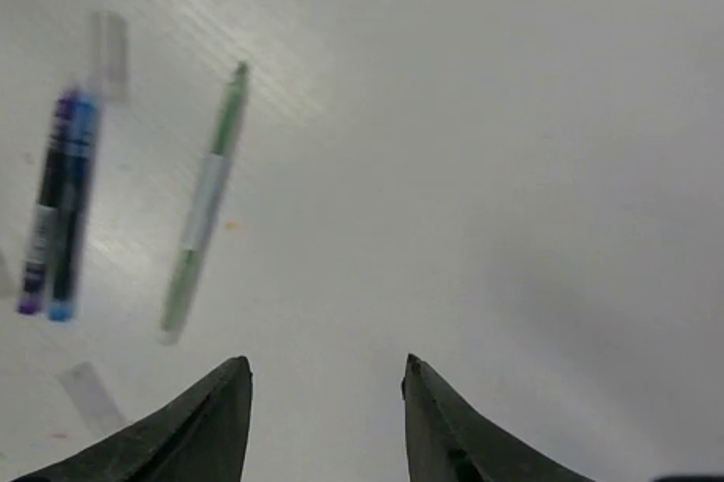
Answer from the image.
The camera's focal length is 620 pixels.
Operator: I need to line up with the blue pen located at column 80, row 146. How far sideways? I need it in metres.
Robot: My estimate is 0.126 m to the left.
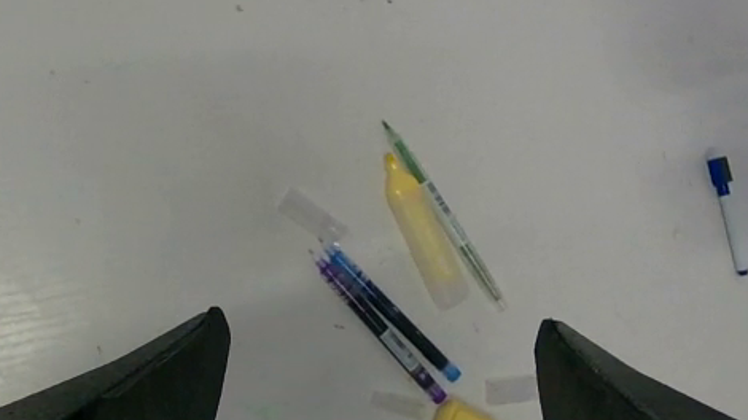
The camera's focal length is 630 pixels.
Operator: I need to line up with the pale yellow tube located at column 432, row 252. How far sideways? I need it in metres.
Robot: My estimate is 0.020 m to the right.
